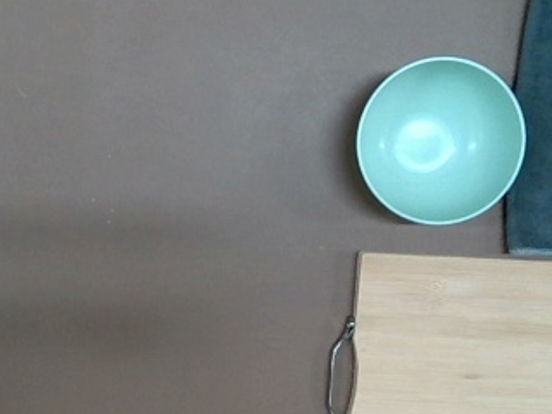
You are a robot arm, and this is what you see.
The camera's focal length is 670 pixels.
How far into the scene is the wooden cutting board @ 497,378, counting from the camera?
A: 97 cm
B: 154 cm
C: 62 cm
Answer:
C: 62 cm
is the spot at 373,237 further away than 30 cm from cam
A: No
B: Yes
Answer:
B: Yes
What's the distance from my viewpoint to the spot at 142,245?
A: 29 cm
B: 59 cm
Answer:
B: 59 cm
